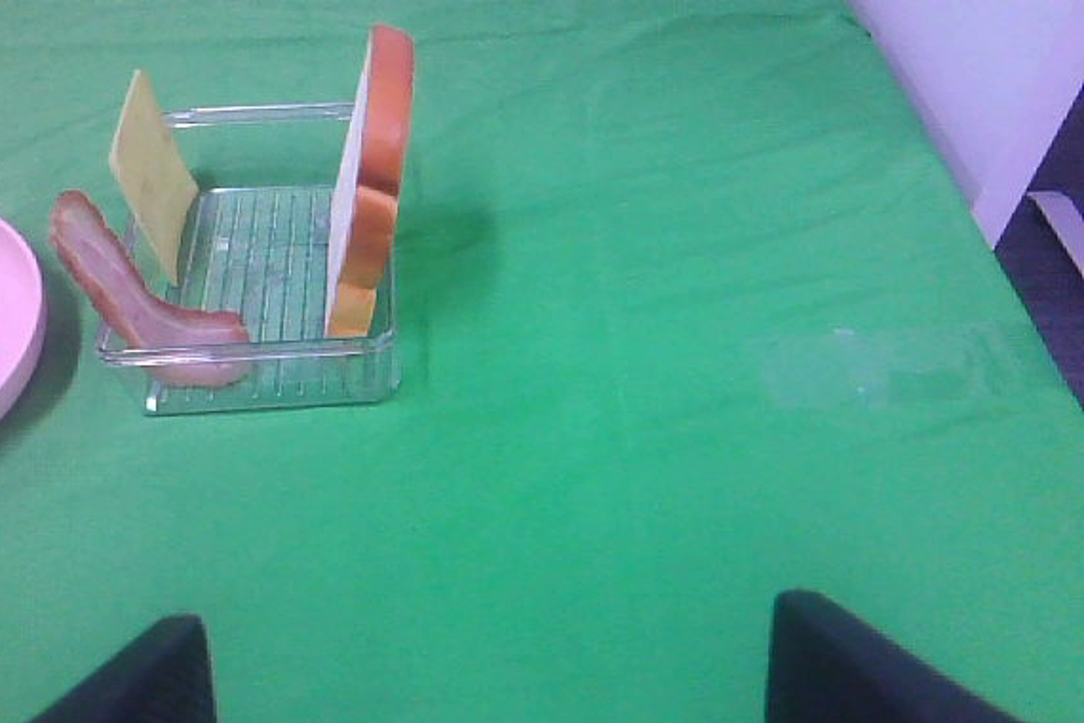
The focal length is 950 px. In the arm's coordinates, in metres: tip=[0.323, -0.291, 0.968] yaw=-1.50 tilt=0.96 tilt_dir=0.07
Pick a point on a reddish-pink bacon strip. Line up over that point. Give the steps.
Reddish-pink bacon strip: at (92, 255)
Where the gripper would land: below the picture
Gap right in the picture ≈ -0.163 m
Gap up in the picture ≈ 0.258 m
Picture right, in the arm's axes = (cos(yaw), sin(yaw)) = (cos(-1.50), sin(-1.50)) = (0.071, -0.997)
Picture up, in the arm's axes = (-sin(yaw), cos(yaw)) = (0.997, 0.071)
Move = gap right × picture right + gap up × picture up = -0.163 × (0.071, -0.997) + 0.258 × (0.997, 0.071) = (0.246, 0.181) m
Goal = tip + move = (0.323, -0.291) + (0.246, 0.181) = (0.569, -0.110) m
Length of the move = √(0.246² + 0.181²) = 0.305 m
Lined up before moving (within 0.02 m)? 0.305 ≥ 0.02, so no
